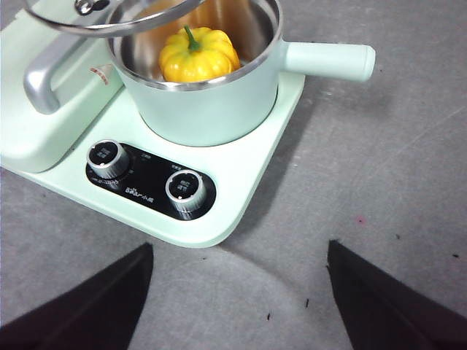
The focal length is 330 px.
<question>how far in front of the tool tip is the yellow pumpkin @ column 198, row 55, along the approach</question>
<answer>approx. 9.2 inches</answer>
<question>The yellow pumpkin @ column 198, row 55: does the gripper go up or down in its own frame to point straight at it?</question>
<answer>up</answer>
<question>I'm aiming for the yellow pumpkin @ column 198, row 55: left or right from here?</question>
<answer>left</answer>
